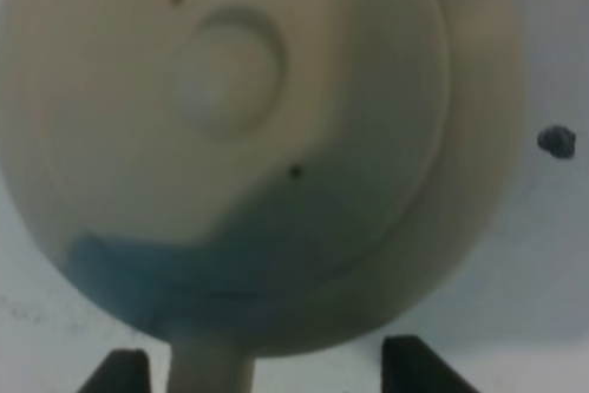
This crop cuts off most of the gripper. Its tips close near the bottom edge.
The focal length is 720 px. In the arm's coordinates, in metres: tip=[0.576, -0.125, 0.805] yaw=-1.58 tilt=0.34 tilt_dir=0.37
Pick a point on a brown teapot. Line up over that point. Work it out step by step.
Brown teapot: pixel (230, 113)
Where the gripper would land: (262, 303)
Gap right in the picture ≈ -0.007 m
Gap up in the picture ≈ 0.045 m
Picture right, in the arm's axes = (cos(yaw), sin(yaw)) = (cos(-1.58), sin(-1.58)) = (-0.009, -1.000)
Picture up, in the arm's axes = (-sin(yaw), cos(yaw)) = (1.000, -0.009)
Move = gap right × picture right + gap up × picture up = -0.007 × (-0.009, -1.000) + 0.045 × (1.000, -0.009) = (0.045, 0.007) m
Target = tip + move = (0.576, -0.125) + (0.045, 0.007) = (0.621, -0.118) m
Distance to move = √(0.045² + 0.007²) = 0.046 m
Lined up to begin with (within 0.02 m)? 0.046 ≥ 0.02, so no
